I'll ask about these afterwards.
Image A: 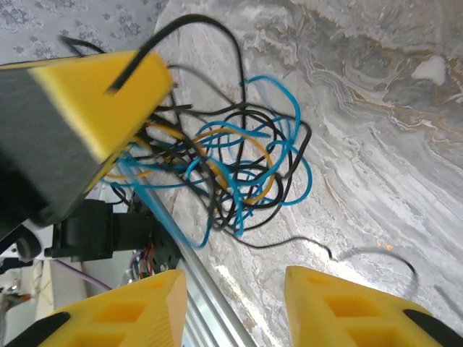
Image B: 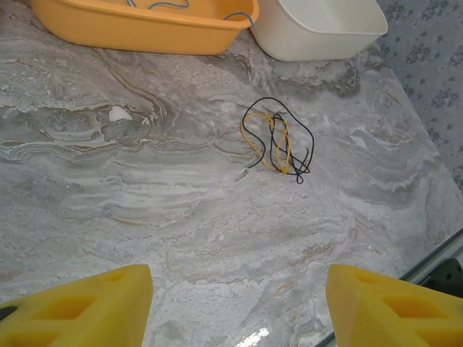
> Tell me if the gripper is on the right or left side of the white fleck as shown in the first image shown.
left
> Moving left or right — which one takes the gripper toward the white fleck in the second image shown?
left
